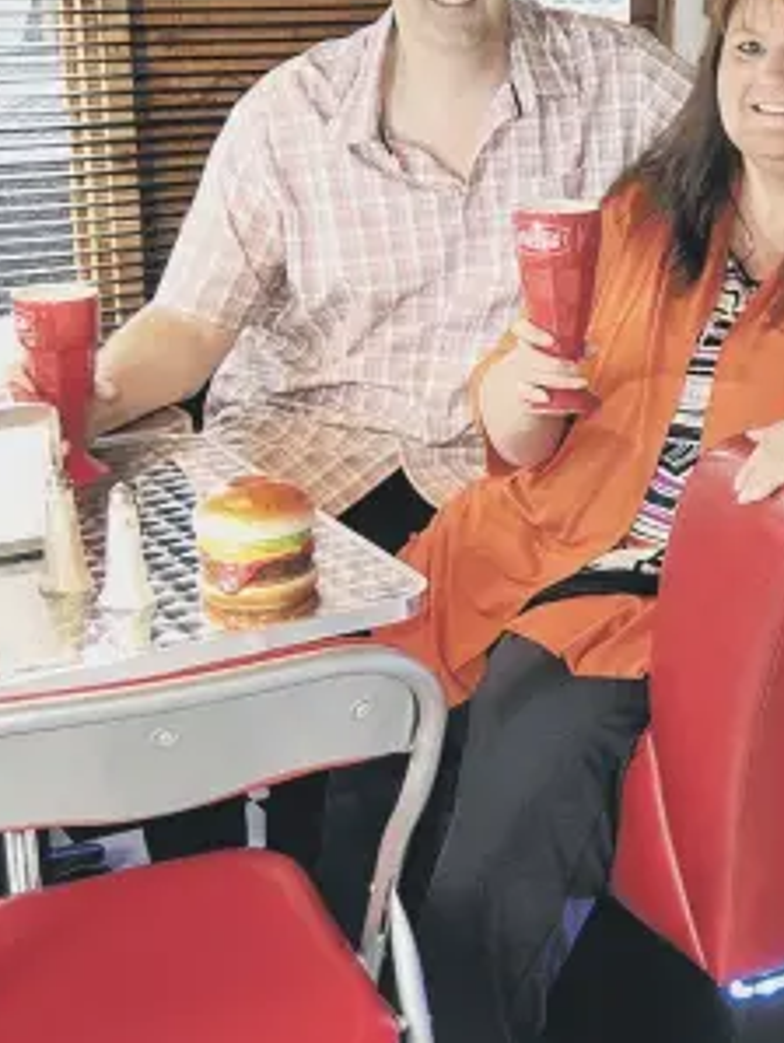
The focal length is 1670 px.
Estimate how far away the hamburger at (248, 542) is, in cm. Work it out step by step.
Edges: (255, 475), (255, 626)
Physical size ≈ 13.9 cm
Size in the image = 626 − 475 = 151 px
Distance = focal length × physical size / size in the image = 1670 × 13.9 / 151 = 153.7 cm
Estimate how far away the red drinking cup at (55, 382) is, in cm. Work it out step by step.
Edges: (69, 284), (76, 486)
Physical size ≈ 23.1 cm
Size in the image = √((76 − 69)² + (486 − 284)²) = 202 px
Distance = focal length × physical size / size in the image = 1670 × 23.1 / 202 = 191.0 cm
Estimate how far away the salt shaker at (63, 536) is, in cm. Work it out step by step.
Edges: (64, 477), (64, 598)
Physical size ≈ 11.6 cm
Size in the image = 598 − 477 = 121 px
Distance = focal length × physical size / size in the image = 1670 × 11.6 / 121 = 160.1 cm
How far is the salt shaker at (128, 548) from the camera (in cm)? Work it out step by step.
Edges: (126, 485), (121, 614)
Physical size ≈ 12.1 cm
Size in the image = √((126 − 121)² + (614 − 485)²) = 129 px
Distance = focal length × physical size / size in the image = 1670 × 12.1 / 129 = 156.6 cm
